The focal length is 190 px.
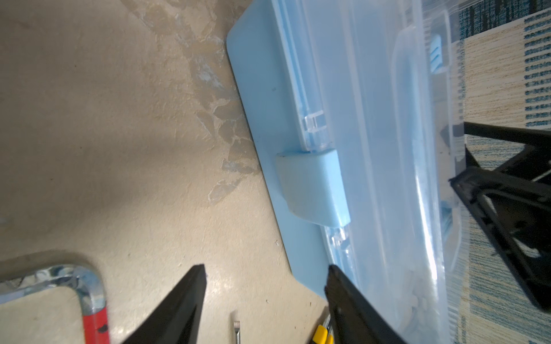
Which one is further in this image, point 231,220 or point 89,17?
point 231,220

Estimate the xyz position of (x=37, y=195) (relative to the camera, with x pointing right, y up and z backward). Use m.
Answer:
(-0.117, -0.014, -0.099)

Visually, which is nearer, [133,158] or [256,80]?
[133,158]

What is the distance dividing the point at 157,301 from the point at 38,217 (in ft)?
0.273

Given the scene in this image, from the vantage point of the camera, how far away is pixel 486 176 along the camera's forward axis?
0.359 feet

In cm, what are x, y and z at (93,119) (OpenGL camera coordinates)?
(-10.0, 2.6, -11.3)

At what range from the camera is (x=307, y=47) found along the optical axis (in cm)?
10.3

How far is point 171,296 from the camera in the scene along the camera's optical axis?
7.2 centimetres

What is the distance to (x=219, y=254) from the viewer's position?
0.529 feet

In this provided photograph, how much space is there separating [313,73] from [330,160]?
0.047 m

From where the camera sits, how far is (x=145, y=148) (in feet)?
0.423

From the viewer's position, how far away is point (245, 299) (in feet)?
0.582

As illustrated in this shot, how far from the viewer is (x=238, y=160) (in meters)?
0.171

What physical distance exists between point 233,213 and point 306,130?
9.6 cm

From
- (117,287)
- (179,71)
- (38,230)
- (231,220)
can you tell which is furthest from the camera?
(231,220)

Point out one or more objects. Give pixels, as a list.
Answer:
- clear lid (387,149)

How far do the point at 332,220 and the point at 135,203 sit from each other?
0.127m

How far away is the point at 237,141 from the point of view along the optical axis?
17.1cm
